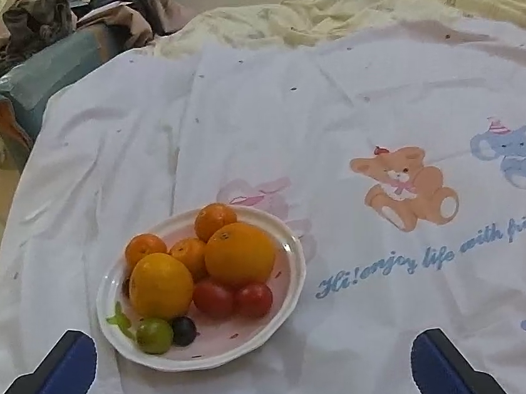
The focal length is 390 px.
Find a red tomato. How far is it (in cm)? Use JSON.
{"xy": [252, 299], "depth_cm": 31.6}
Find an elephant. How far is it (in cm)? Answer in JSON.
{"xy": [515, 153], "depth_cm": 37.4}
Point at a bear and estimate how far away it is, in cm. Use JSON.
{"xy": [404, 186], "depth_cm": 39.0}
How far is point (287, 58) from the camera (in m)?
0.756
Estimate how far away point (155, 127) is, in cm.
62.0
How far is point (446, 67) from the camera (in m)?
0.571
